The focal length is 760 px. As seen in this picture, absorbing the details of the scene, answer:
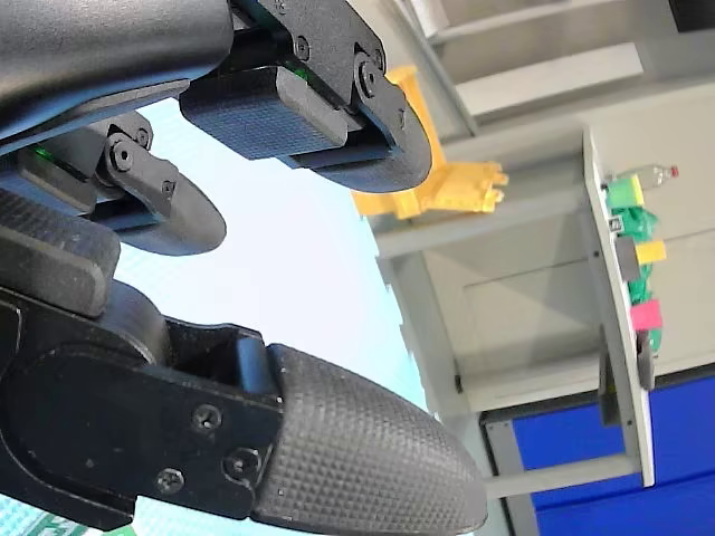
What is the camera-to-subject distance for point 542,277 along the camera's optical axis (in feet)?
7.768

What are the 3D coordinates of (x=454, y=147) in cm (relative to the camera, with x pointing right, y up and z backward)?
(43.7, 48.2, -233.9)

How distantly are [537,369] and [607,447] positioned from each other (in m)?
0.423

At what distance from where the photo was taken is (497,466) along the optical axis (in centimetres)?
272.5

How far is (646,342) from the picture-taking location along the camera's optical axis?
1.616 m

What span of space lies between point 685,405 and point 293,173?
2310 millimetres

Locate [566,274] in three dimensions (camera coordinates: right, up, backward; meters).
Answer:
(0.806, 0.085, -2.328)

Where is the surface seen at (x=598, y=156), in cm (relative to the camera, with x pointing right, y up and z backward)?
(83.9, 42.7, -207.7)

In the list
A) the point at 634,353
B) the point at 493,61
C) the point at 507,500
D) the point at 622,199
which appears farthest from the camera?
the point at 507,500

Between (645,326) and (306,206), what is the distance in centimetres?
142.0

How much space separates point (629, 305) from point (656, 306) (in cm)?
7.2

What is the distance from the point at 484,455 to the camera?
105.19 inches

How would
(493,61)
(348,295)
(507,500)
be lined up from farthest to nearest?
(507,500)
(493,61)
(348,295)

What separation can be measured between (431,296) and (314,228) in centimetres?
207.0

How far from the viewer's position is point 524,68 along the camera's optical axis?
2.174 metres

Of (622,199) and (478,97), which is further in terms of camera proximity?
(478,97)

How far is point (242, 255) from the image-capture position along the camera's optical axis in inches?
15.30

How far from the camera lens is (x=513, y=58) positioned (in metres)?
2.166

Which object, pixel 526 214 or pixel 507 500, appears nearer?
pixel 526 214

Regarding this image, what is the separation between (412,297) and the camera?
235.3 centimetres

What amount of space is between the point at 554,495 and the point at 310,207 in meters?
2.524

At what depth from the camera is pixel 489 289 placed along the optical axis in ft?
8.045

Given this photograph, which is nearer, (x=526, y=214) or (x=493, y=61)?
(x=526, y=214)
